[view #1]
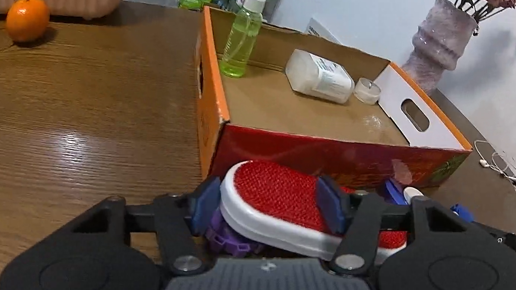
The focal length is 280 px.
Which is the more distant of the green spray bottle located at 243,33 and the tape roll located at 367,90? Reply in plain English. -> Comparing the green spray bottle located at 243,33 with the tape roll located at 367,90, the object at greater depth is the tape roll.
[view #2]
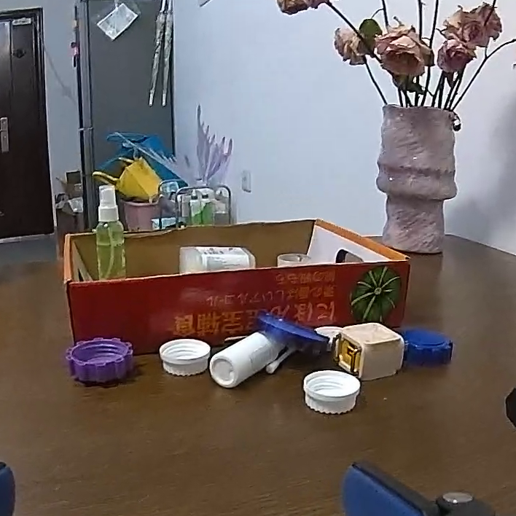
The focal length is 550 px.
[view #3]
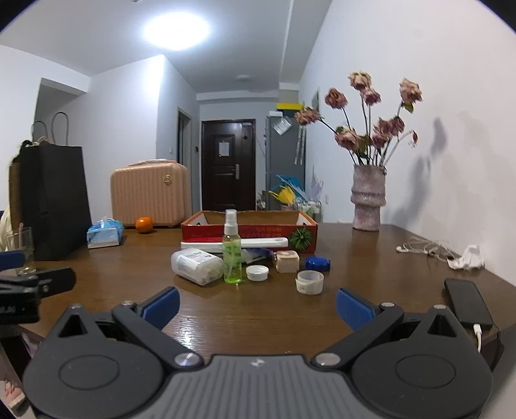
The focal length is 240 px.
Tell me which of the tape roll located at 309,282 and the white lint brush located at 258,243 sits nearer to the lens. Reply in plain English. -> Of the white lint brush located at 258,243 and the tape roll located at 309,282, the one nearer the lens is the tape roll.
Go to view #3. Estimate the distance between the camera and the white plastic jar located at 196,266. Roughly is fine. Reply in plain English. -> Relative to the camera, the white plastic jar located at 196,266 sits at a depth of 40 cm.
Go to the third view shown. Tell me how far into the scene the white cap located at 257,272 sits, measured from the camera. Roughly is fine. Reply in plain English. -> Relative to the camera, the white cap located at 257,272 sits at a depth of 43 cm.
